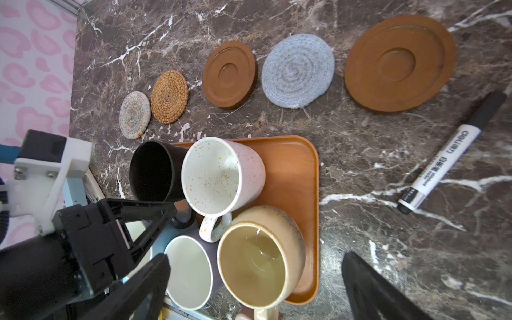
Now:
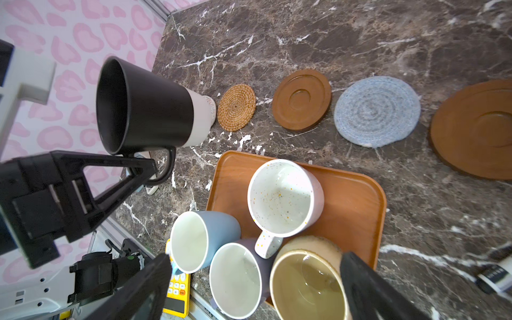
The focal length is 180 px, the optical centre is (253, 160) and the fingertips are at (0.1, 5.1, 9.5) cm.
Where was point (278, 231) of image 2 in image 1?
[218, 211]
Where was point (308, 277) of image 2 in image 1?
[265, 247]
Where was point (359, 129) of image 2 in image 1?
[286, 92]
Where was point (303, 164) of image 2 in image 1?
[241, 139]
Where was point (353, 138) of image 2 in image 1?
[282, 102]
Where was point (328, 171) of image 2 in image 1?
[265, 140]
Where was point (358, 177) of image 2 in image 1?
[292, 139]
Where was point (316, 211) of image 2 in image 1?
[255, 182]
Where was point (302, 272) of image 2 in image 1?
[258, 244]
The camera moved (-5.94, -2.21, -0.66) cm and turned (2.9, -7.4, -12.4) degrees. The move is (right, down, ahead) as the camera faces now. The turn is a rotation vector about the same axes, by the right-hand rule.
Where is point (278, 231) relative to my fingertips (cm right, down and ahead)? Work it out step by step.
Same point in image 1: (218, 211)
Lens distortion: small
Corrected for the turn = (218, 211) rotated by (-2.9, 7.4, 12.4) degrees = (230, 214)
Parallax in x = 230 - 278 = -48 px
Pixels from centre = 230 - 253 = -23 px
Depth = (focal length · move right - pixels from centre · move ahead) / parallax = (180 · (-5.94) - (-23) · (-0.66)) / (-48) = (-1069.2 - 15.18) / (-48) = -1084.38 / (-48) = 22.6 cm
Right of the camera ≈ 3.1 cm
Down from the camera ≈ 8.4 cm
Offset = (right, down, depth) - fingertips = (3.1, 8.4, 22.6) - (0.1, 5.1, 9.5) = (3.0, 3.3, 13.1) cm
Would the fingertips close on that exact spot? no
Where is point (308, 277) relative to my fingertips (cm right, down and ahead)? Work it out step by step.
Same point in image 1: (265, 247)
Lens distortion: small
Corrected for the turn = (265, 247) rotated by (-2.9, 7.4, 12.4) degrees = (268, 263)
Parallax in x = 268 - 308 = -40 px
Pixels from centre = 268 - 253 = 15 px
Depth = (focal length · move right - pixels from centre · move ahead) / parallax = (180 · (-5.94) - 15 · (-0.66)) / (-40) = (-1069.2 - (-9.9)) / (-40) = -1059.3 / (-40) = 26.5 cm
Right of the camera ≈ 8.2 cm
Down from the camera ≈ 16.0 cm
Offset = (right, down, depth) - fingertips = (8.2, 16.0, 26.5) - (0.1, 5.1, 9.5) = (8.1, 10.9, 17.0) cm
Would the fingertips close on that exact spot? no
